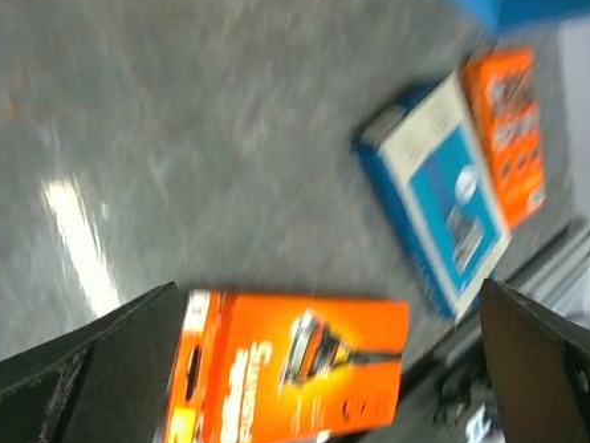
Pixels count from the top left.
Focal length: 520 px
distance left right from fingers to the orange box @ 272,370?
A: left 1.6 inches
B: right 1.6 inches

A: left 1.6 inches

Along the approach direction, how far is the orange box @ 272,370 past the fingertips?
A: 2.6 inches
B: 1.4 inches

A: 2.6 inches

